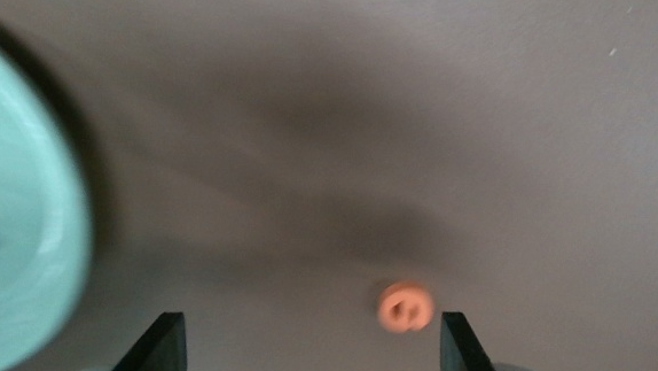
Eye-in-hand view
<question>What side-to-side motion aligns the claw with the green plate at [31, 255] in inches?</question>
<answer>Just about 5.4 in to the left.</answer>
<question>Looking through the wrist camera, do I go up or down to face the green plate at [31, 255] head-on?</question>
<answer>Direction: up.</answer>
<question>Would moving the gripper 5 in in its pointing direction leave it still before the green plate at [31, 255]?</question>
<answer>nope</answer>
